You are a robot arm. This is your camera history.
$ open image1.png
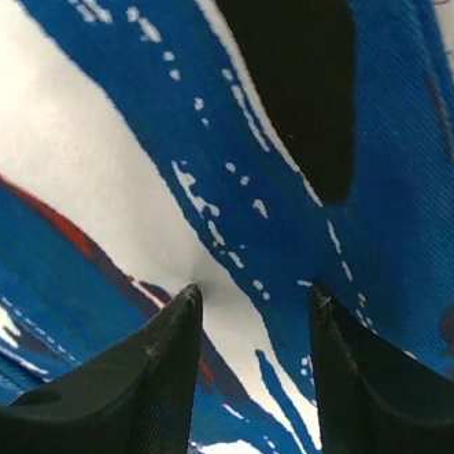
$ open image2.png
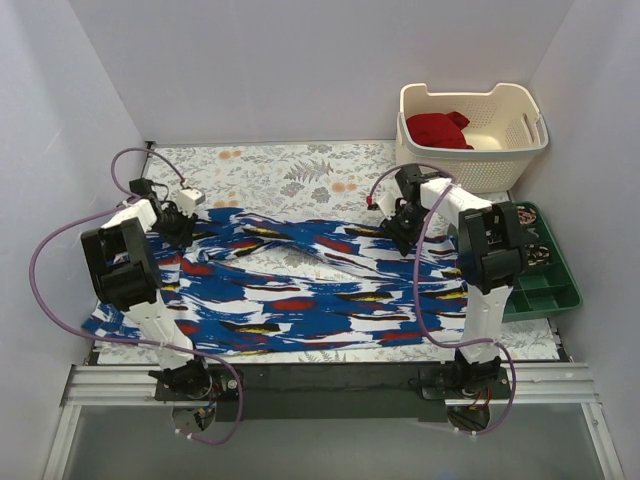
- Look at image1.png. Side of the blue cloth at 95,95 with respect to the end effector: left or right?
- Left.
